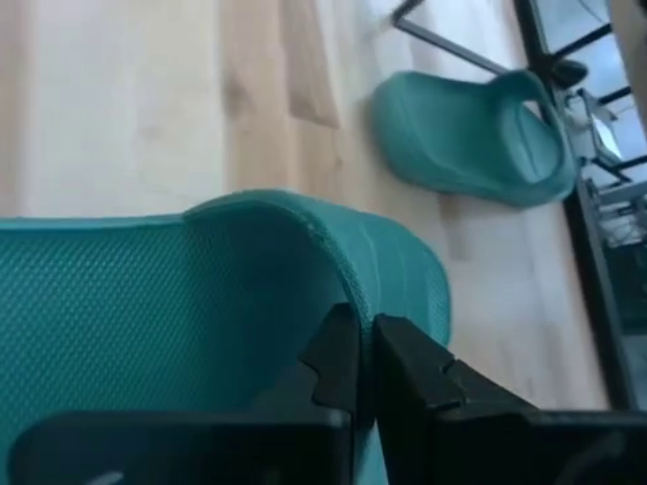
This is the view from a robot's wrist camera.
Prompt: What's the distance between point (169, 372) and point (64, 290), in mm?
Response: 39

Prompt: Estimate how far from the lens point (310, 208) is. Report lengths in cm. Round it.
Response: 11

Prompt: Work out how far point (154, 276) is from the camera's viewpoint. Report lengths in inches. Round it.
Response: 5

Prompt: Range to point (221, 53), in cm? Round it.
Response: 24

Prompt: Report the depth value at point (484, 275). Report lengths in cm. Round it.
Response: 35

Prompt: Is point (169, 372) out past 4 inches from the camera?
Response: Yes.

